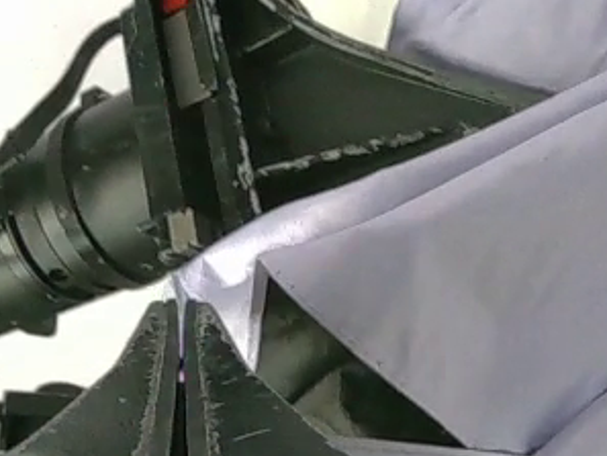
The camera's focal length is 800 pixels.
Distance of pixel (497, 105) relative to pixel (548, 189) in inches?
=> 1.1
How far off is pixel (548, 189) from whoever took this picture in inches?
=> 6.8
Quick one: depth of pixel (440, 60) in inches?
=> 8.0
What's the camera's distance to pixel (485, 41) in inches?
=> 8.0
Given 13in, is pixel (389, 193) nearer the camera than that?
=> yes
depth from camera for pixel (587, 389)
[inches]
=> 7.6
